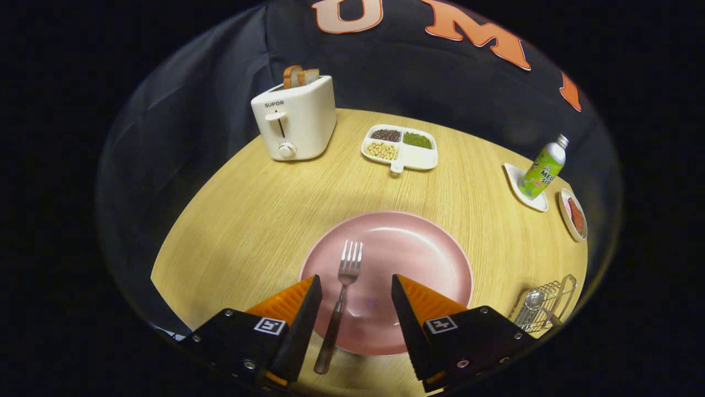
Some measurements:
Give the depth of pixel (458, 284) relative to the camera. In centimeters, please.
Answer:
From the viewpoint of this photo, pixel (458, 284) is 17.5 cm away.
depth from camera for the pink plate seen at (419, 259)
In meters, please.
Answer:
The range from the camera to the pink plate seen at (419, 259) is 0.208 m.
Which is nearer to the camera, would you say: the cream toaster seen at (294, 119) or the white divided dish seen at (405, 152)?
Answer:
In the comparison between the cream toaster seen at (294, 119) and the white divided dish seen at (405, 152), the closer to the camera is the cream toaster.
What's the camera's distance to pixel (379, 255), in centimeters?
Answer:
In this image, the depth of pixel (379, 255) is roughly 21.5 cm.
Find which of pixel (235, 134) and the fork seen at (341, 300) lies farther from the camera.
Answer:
Of pixel (235, 134) and the fork seen at (341, 300), the camera is farther from pixel (235, 134).
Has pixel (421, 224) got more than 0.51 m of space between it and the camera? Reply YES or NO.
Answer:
NO.
